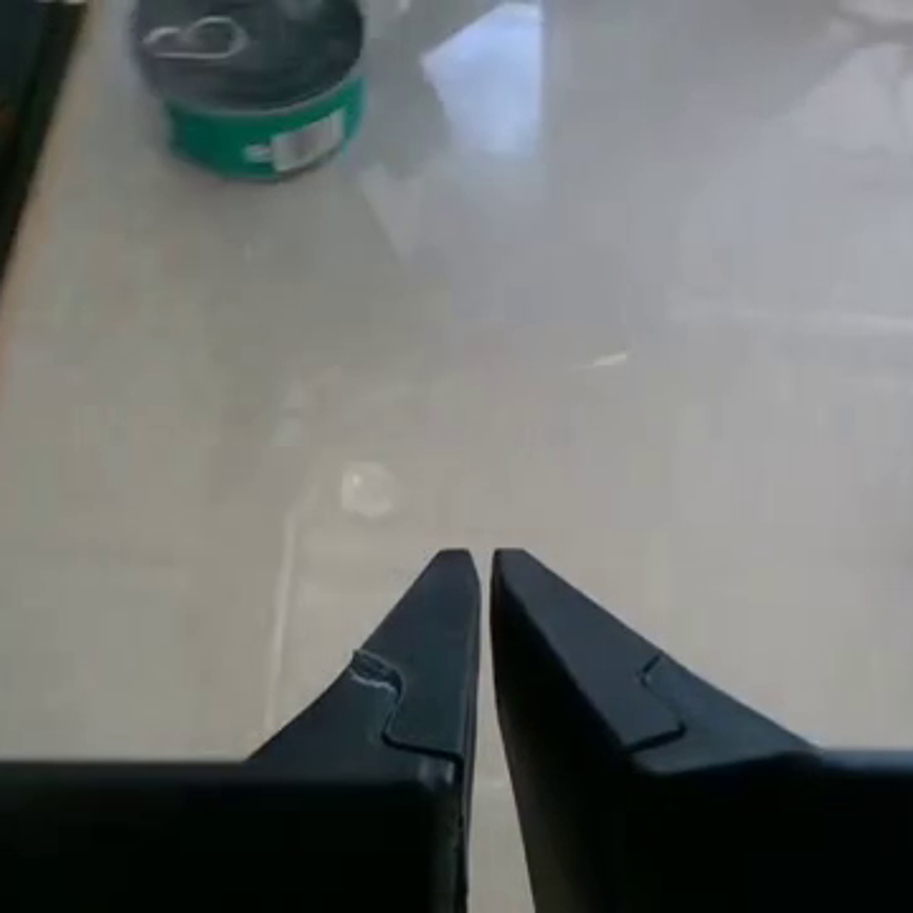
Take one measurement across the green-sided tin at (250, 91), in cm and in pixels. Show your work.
True span ≈ 7.5 cm
Edges: (153, 91), (363, 91)
Apparent span = 363 - 153 = 210 px
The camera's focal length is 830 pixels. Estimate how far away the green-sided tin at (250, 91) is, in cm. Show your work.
Depth = focal length · true span / apparent span = 830 · 7.5 / 210 = 29.6 cm
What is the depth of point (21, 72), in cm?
32.2
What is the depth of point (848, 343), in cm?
29.8
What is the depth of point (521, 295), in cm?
29.5
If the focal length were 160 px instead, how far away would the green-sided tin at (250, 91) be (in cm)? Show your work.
Depth = focal length · true span / apparent span = 160 · 7.5 / 210 = 5.7 cm
